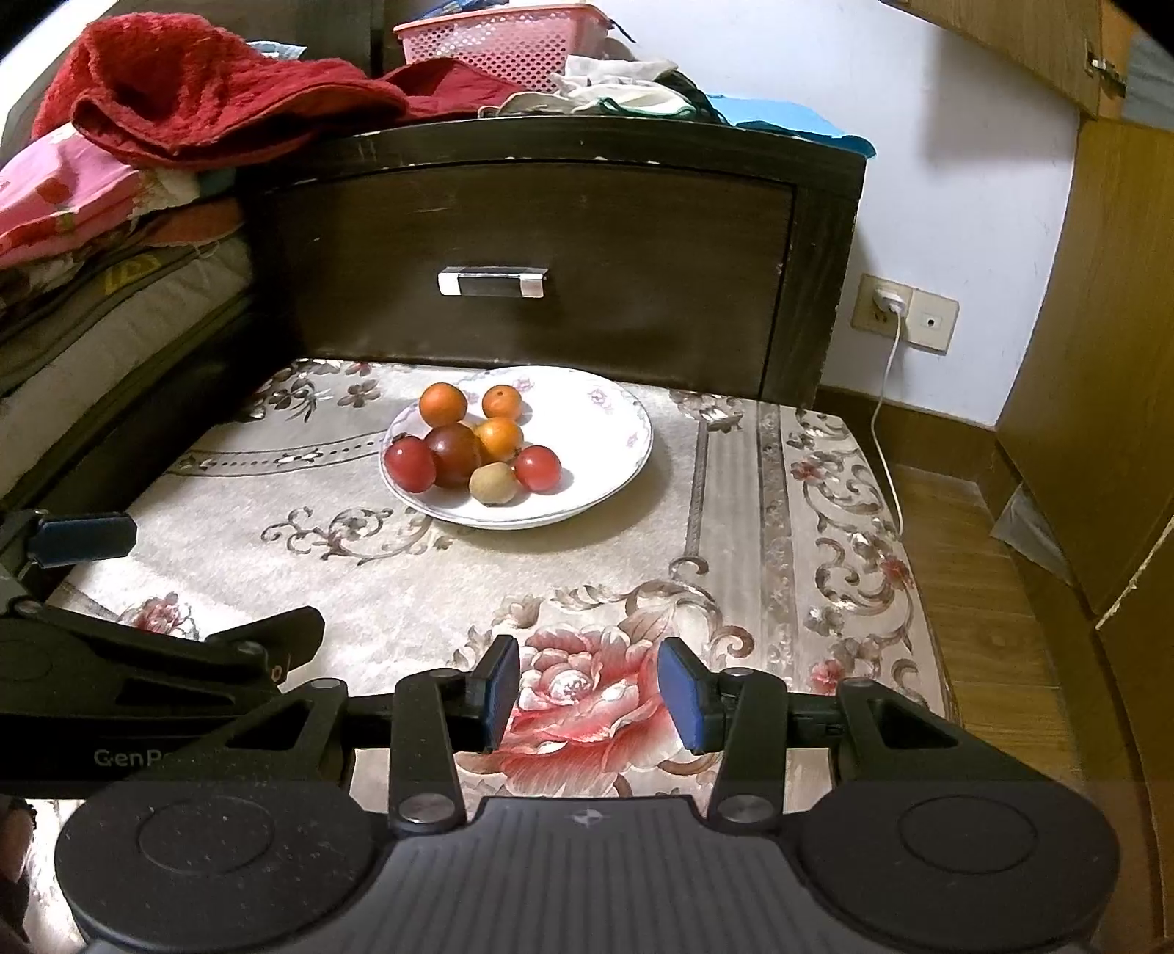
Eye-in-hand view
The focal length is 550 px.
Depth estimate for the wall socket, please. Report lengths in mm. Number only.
667
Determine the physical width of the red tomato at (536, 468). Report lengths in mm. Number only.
29
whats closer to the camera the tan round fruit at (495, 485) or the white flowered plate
tan round fruit
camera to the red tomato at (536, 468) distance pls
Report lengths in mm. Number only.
331
